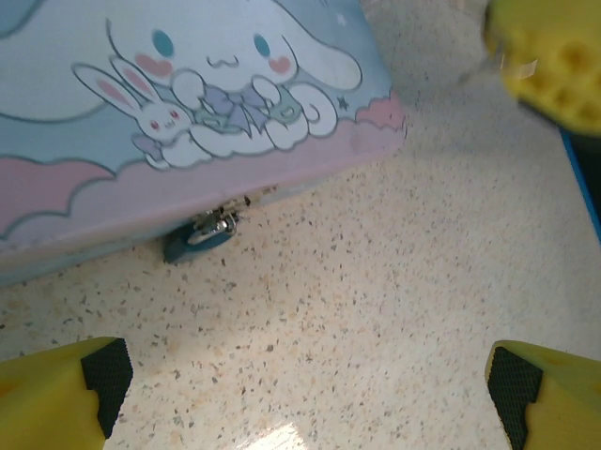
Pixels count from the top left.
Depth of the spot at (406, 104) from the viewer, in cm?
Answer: The camera is 30.5 cm from the spot at (406, 104).
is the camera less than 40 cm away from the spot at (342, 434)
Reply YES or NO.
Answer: YES
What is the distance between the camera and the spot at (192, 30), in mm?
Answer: It's 107 mm away.
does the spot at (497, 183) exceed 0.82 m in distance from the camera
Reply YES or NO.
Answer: NO
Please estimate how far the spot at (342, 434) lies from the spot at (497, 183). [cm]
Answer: About 29.3 cm apart.
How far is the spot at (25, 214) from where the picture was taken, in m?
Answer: 0.074 m or so.
